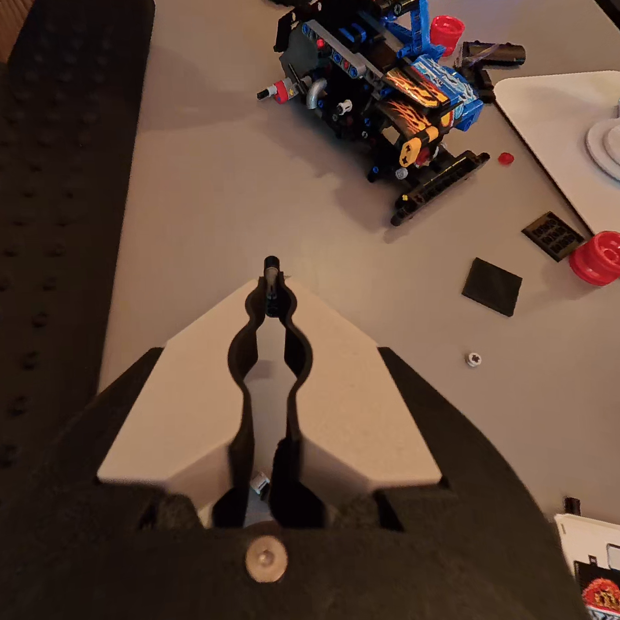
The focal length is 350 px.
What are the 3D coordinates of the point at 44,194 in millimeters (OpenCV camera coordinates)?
(-162, -71, 198)

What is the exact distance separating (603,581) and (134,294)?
0.272 meters

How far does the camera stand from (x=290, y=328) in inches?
4.05

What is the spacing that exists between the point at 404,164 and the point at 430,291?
8.2 cm

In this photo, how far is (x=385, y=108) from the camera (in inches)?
8.84

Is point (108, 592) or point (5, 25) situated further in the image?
point (5, 25)

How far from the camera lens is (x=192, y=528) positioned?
54 millimetres

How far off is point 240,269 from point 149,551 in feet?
0.611

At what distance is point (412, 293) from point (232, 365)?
0.173m

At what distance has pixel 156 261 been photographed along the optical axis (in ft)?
0.702

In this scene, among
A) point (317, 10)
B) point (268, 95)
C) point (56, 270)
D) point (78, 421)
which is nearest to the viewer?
point (78, 421)

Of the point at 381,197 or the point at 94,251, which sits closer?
the point at 94,251

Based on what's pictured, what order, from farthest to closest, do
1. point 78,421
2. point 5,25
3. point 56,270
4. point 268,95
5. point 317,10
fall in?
1. point 5,25
2. point 268,95
3. point 317,10
4. point 56,270
5. point 78,421

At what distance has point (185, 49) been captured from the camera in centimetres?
31.2

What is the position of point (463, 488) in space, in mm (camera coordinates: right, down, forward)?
(26, 31, 66)

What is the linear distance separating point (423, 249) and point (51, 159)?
0.252 metres

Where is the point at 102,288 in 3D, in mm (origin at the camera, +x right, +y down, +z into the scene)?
(-120, -13, 190)

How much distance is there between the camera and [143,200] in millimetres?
233

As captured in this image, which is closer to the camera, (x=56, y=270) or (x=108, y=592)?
(x=108, y=592)

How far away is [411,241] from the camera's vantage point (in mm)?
255

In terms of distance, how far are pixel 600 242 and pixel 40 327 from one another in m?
0.343

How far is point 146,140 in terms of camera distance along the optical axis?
0.257 metres

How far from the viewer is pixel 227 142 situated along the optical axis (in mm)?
269
